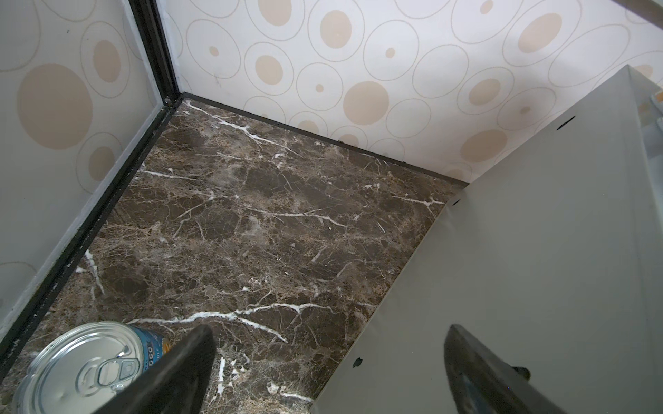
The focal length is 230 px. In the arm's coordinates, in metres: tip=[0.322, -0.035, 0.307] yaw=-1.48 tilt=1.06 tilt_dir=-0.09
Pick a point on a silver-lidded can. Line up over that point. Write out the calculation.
Silver-lidded can: at (95, 358)
Going straight down, the gripper lands at: (263, 358)
Error right in the image ≈ -0.158 m
Error up in the image ≈ -0.001 m
Image right, in the arm's axes = (cos(yaw), sin(yaw)) = (cos(-1.48), sin(-1.48)) = (0.091, -0.996)
Image up, in the arm's axes = (-sin(yaw), cos(yaw)) = (0.996, 0.091)
Move = error right * image right + error up * image up = -0.158 * (0.091, -0.996) + (-0.001) * (0.996, 0.091) = (-0.015, 0.157) m
Target = tip + move = (0.322, -0.035) + (-0.015, 0.157) = (0.307, 0.122) m
Distance to move = sqrt((-0.015)^2 + 0.157^2) = 0.158 m
Lined up before moving (within 0.02 m)? 0.158 >= 0.02, so no
